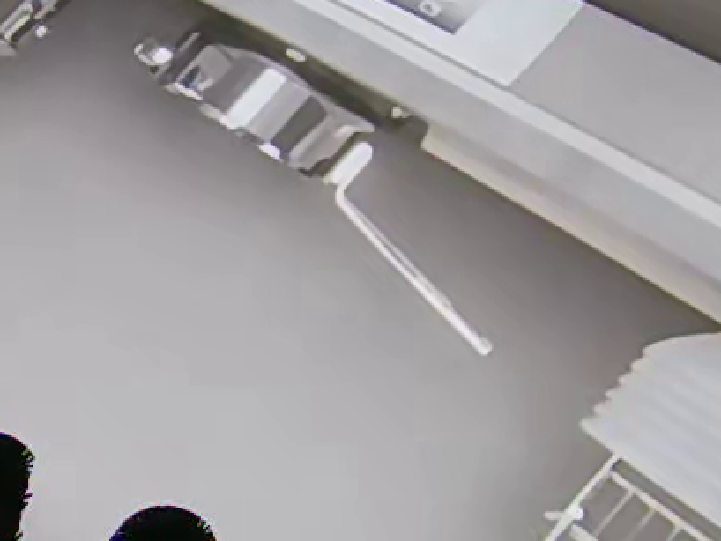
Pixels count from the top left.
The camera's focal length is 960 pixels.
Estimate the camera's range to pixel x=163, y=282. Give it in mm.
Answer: 523
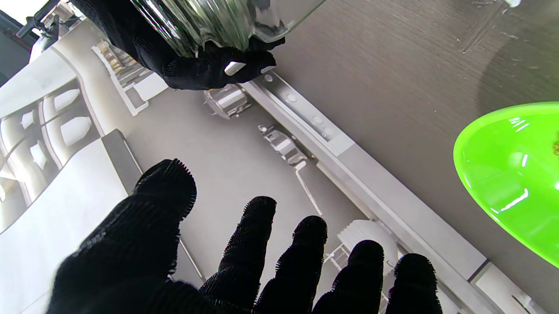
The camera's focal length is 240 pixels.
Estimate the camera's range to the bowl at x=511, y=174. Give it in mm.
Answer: 205
